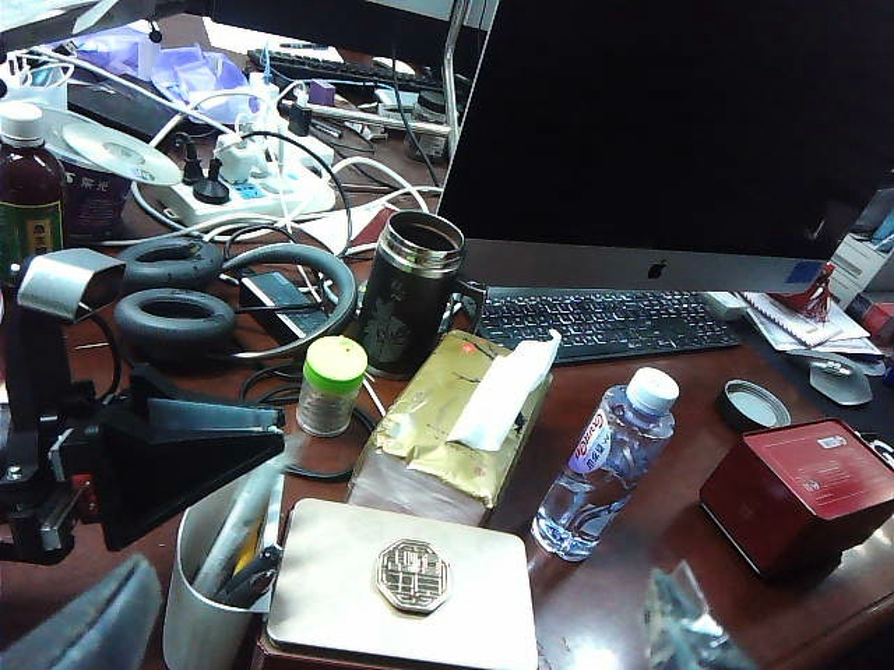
Rejecting the object shown lower in the frame, which of the tissue pack seen at (447, 419) or the tan emblem lid seen at (405, 579) would be chosen?
the tissue pack

Imagine arms parked at each side of the frame. Which arm, left or right, would need to stretch less to reach the white ribbed pen holder seen at (197, 609)?
left

